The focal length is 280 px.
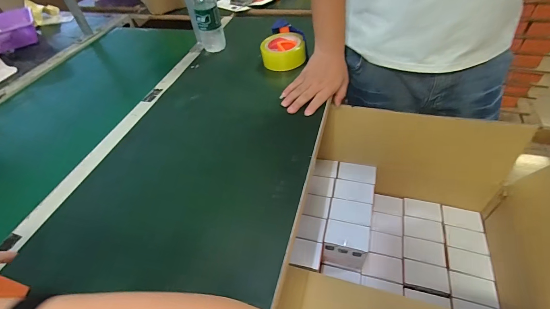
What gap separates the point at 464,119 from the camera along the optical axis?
2.190 ft

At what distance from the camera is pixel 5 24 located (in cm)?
92.1

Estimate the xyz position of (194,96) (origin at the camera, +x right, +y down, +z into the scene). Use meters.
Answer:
(-0.187, -0.135, 0.652)

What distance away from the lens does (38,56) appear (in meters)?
0.887

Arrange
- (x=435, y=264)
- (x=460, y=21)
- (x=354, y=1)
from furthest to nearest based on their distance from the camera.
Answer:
(x=435, y=264) → (x=354, y=1) → (x=460, y=21)

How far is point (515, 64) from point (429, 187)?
0.902 m

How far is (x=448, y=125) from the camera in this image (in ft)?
2.358

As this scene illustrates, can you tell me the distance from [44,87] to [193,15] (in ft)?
1.491

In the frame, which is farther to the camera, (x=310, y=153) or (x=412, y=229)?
(x=412, y=229)

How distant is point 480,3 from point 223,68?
1.811 feet

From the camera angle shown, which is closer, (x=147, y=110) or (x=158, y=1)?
(x=147, y=110)

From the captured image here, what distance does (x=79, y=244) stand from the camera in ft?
1.393

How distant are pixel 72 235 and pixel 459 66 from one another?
30.17 inches

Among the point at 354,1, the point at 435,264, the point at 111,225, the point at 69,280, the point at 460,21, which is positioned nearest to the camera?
the point at 69,280

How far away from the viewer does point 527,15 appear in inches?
43.97

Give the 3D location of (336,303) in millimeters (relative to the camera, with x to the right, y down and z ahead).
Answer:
(120, 288, 542)

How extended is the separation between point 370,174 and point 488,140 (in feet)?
0.912

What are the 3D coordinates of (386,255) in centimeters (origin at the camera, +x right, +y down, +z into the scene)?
(28.2, 25.6, 70.9)

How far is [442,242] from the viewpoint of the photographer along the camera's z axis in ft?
2.313

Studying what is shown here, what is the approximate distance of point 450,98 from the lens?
2.117ft

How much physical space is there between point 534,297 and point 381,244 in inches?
11.53

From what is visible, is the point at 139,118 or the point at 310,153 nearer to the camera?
the point at 310,153

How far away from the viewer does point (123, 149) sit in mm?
545
